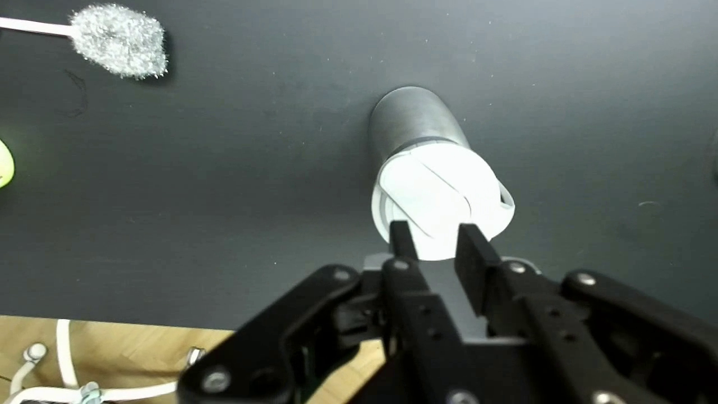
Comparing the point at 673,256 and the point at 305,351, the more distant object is the point at 673,256.
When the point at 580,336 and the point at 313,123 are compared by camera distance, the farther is the point at 313,123.
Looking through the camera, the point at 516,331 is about 10.5 centimeters away.
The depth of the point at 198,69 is 48.0 centimeters.
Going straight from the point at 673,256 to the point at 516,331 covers 60.9 centimeters.
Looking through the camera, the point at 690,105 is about 48.5 centimeters away.
